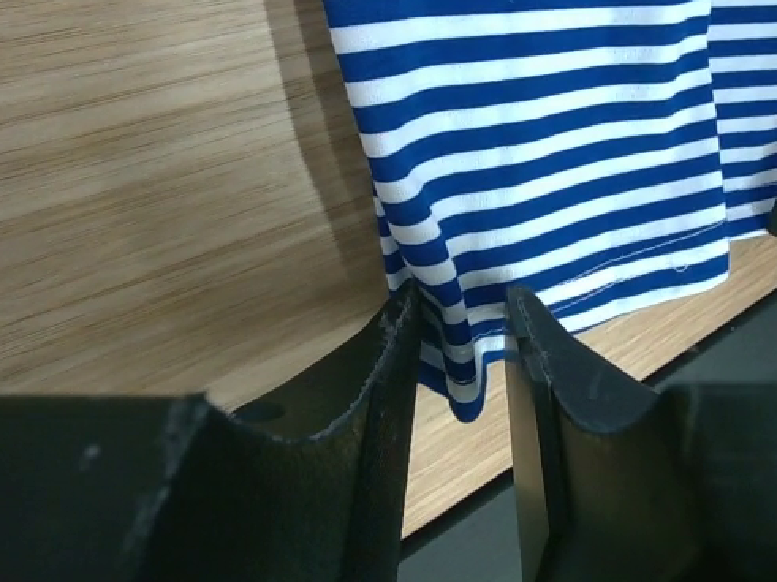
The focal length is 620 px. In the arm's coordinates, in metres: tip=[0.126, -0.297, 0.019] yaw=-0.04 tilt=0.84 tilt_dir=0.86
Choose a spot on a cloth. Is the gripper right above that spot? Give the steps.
Cloth: pixel (564, 18)
Spot straight below the gripper: (465, 299)
Offset right in the picture ≈ 0.027 m
Offset up in the picture ≈ 0.065 m
Picture right, in the arm's axes = (cos(yaw), sin(yaw)) = (cos(-0.04), sin(-0.04)) = (0.999, -0.040)
Picture up, in the arm's axes = (-sin(yaw), cos(yaw)) = (0.040, 0.999)
Move = offset right × picture right + offset up × picture up = 0.027 × (0.999, -0.040) + 0.065 × (0.040, 0.999) = (0.030, 0.064) m
Target = tip + move = (0.126, -0.297) + (0.030, 0.064) = (0.156, -0.233) m
Distance to move = √(0.030² + 0.064²) = 0.071 m
Lined up (within 0.02 m)? 0.071 ≥ 0.02, so no
